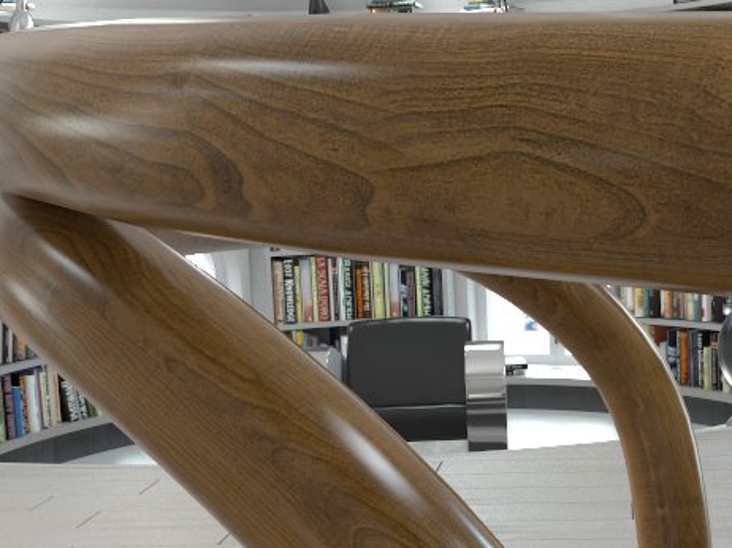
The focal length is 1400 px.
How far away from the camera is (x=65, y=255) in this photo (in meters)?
0.26

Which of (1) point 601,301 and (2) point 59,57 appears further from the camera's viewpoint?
(1) point 601,301

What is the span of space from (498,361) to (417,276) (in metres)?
2.39

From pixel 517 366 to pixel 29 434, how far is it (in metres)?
2.54

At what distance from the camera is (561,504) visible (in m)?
2.73

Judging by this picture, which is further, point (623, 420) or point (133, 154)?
point (623, 420)

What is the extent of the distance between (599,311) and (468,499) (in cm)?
229

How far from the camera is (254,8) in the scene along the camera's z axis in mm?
7681

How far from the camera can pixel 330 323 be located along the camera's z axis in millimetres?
7563

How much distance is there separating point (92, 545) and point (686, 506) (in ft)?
7.25

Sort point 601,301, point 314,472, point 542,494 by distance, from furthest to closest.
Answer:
point 542,494 > point 601,301 > point 314,472

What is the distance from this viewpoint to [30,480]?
10.6ft

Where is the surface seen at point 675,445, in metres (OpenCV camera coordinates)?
(0.13, 0.07, 0.57)

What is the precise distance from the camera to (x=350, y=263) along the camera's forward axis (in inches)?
298

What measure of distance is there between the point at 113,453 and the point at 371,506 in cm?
686

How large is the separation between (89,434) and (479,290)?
2354 mm

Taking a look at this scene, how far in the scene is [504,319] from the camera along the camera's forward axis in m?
30.3

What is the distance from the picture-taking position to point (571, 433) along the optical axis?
678 cm

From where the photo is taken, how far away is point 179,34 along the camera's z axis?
201mm

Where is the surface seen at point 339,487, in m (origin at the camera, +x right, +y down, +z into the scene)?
(0.00, 0.03, 0.22)

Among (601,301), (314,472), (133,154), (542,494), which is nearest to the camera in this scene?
(133,154)

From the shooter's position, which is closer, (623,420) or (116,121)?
(116,121)

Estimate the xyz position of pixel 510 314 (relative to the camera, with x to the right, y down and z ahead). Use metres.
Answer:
(3.15, 0.88, 30.31)
